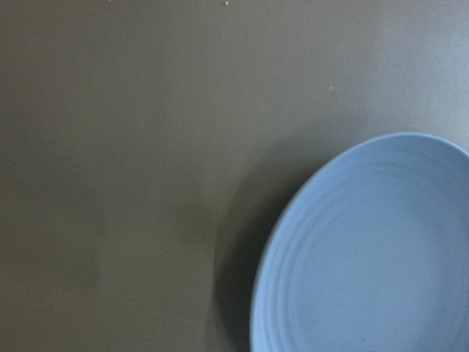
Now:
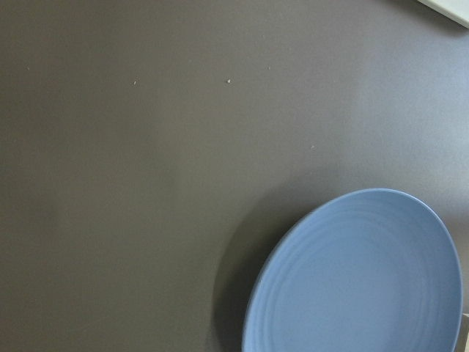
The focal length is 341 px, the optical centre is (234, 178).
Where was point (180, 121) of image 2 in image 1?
[167, 49]
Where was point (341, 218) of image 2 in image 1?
[367, 173]
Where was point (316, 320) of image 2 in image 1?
[340, 297]
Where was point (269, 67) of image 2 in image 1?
out of view
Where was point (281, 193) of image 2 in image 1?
[294, 143]
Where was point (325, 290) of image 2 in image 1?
[349, 261]
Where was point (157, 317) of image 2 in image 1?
[144, 292]
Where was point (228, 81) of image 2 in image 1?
[225, 2]
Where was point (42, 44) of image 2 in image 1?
out of view
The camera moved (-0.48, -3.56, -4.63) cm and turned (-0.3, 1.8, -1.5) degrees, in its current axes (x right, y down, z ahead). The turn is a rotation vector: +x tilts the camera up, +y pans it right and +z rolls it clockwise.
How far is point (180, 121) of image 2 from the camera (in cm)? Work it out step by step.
Same point in image 1: (167, 49)
Lens distortion: small
Corrected for the turn = (167, 49) rotated by (0.3, -1.8, 1.5) degrees = (159, 44)
Disparity in y = 44 - 121 = -77 px
Pixels from centre = 44 - 178 = -134 px
Depth = (focal length * move down - pixels from centre * move ahead) / disparity = (341 * (-3.56) - (-134) * (-4.63)) / (-77) = (-1213.96 - 620.42) / (-77) = -1834.38 / (-77) = 23.8 cm
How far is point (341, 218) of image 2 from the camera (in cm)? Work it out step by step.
Same point in image 1: (367, 173)
Lens distortion: small
Corrected for the turn = (367, 173) rotated by (0.3, -1.8, 1.5) degrees = (355, 175)
Disparity in y = 175 - 218 = -43 px
Pixels from centre = 175 - 178 = -3 px
Depth = (focal length * move down - pixels from centre * move ahead) / disparity = (341 * (-3.56) - (-3) * (-4.63)) / (-43) = (-1213.96 - 13.89) / (-43) = -1227.85 / (-43) = 28.6 cm
